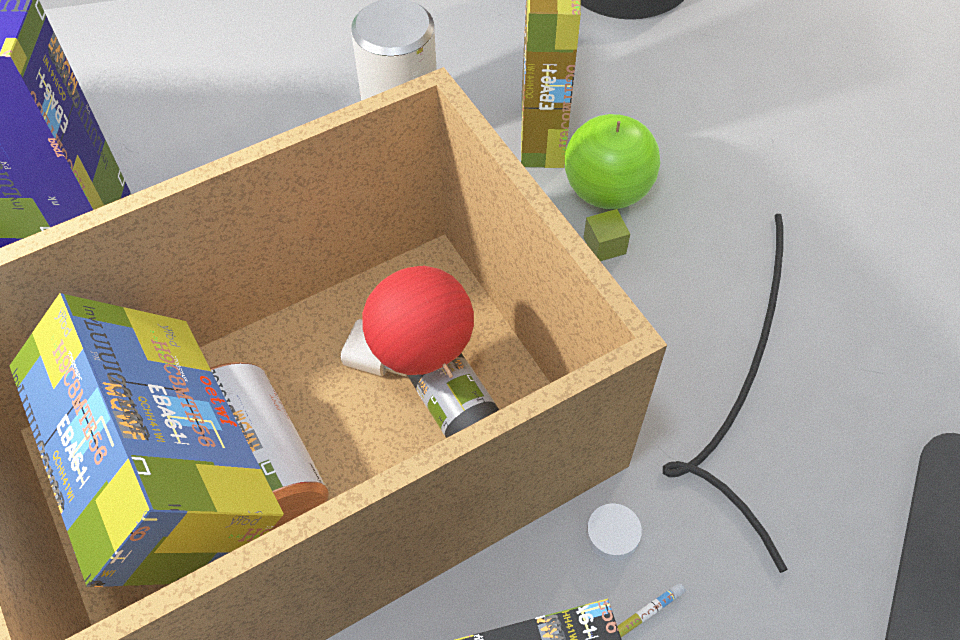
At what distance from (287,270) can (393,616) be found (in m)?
0.265

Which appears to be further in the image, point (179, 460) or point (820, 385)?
point (820, 385)

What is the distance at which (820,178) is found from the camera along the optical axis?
2.733 feet

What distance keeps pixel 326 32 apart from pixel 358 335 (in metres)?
0.364

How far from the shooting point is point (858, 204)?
818mm

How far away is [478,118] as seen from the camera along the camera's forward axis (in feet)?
2.099

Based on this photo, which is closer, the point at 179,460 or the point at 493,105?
the point at 179,460

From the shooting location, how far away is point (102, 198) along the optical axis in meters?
0.755

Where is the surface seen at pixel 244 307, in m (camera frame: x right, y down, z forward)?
(-0.179, -0.009, 0.731)

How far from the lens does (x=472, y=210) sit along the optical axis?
707 mm

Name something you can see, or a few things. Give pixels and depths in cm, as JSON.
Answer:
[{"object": "cap", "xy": [613, 532], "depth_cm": 65.0}]

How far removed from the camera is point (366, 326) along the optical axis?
640mm

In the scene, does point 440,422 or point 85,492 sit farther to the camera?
point 440,422

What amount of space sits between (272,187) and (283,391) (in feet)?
0.523

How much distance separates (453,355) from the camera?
645mm

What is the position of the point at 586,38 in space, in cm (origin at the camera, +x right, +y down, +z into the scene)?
(10.3, -27.2, 92.8)

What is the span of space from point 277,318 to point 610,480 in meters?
0.285

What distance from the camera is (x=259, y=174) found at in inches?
24.91
